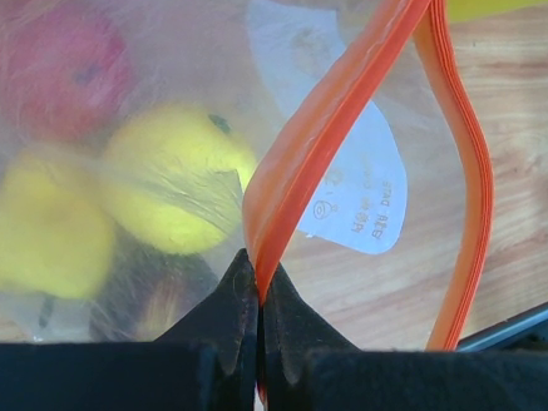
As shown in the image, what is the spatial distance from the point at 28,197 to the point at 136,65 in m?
0.110

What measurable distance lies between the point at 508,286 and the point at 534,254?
0.051 metres

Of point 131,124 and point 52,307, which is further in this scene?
point 131,124

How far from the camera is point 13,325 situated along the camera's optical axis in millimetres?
296

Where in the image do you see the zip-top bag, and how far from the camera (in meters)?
(104,14), 0.309 meters

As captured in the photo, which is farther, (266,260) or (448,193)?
(448,193)

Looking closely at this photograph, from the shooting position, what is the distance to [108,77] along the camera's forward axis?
1.009ft

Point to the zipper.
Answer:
(342,89)

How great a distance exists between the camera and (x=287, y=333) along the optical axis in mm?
87

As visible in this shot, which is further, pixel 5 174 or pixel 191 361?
pixel 5 174

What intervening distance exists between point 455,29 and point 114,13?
1.022ft

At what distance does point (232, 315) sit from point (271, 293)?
1.6cm

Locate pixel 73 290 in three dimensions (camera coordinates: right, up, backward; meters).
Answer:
(-0.112, -0.047, -0.269)

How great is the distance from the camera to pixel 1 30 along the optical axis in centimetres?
28.1

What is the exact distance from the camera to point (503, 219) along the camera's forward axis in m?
0.502

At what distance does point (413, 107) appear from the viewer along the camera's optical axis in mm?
437

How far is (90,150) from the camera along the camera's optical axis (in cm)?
29.4

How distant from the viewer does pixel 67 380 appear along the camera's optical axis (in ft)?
0.107

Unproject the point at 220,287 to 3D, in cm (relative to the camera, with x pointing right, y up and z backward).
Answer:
(-1.3, -1.9, -11.3)
